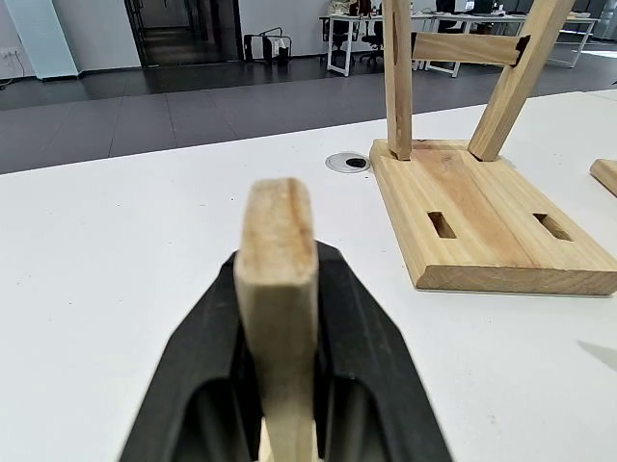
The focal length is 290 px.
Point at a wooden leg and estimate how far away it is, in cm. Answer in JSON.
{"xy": [549, 13], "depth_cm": 26.9}
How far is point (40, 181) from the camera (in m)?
0.34
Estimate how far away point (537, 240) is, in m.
0.23
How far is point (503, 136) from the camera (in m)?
0.33
